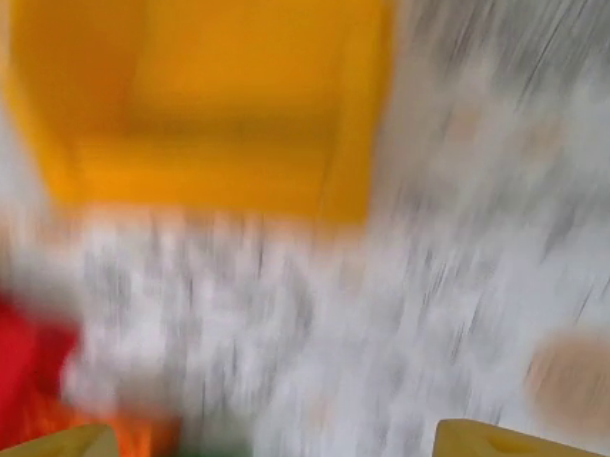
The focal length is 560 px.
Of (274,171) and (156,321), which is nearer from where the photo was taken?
(274,171)

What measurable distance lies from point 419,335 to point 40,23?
17.2cm

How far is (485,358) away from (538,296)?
0.096 ft

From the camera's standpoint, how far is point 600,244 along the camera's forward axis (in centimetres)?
20.5

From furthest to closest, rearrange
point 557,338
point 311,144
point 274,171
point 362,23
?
point 311,144
point 557,338
point 274,171
point 362,23

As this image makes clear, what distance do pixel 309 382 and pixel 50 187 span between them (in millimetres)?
123

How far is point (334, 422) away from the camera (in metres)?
0.212

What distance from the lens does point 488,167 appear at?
21.6 centimetres

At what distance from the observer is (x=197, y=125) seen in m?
0.234

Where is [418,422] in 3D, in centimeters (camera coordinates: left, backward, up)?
(-4.2, -20.7, -7.2)

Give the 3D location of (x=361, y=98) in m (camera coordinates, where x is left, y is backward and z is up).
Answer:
(-0.015, -0.156, 0.036)

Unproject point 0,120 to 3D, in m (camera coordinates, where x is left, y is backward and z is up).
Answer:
(0.103, -0.183, 0.037)

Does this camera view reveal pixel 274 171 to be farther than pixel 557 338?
No

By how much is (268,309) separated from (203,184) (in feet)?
0.198

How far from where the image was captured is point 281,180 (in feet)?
0.605

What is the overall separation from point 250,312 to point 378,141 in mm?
85

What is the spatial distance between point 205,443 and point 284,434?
0.032 metres

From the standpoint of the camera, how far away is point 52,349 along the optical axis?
0.729ft

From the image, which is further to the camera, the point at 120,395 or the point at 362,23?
the point at 120,395

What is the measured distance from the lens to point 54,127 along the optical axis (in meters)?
0.189

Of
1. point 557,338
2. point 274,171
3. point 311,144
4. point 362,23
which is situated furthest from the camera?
point 311,144

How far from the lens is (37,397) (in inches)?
8.67

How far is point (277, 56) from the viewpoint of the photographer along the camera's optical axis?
23.3 centimetres
